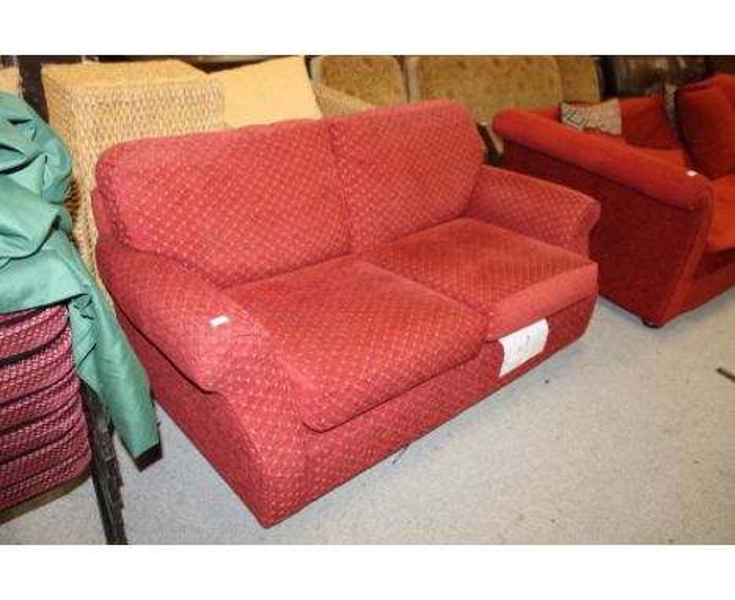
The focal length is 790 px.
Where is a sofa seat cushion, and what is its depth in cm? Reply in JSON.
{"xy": [357, 336], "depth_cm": 204.5}
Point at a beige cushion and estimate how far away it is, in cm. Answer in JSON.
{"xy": [267, 93], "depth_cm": 270.2}
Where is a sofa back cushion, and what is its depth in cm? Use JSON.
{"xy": [230, 200], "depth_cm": 217.9}
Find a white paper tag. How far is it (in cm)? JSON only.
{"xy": [523, 344], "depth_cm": 239.3}
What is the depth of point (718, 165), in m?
3.53
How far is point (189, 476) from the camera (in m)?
2.20
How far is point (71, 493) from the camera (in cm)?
213.1
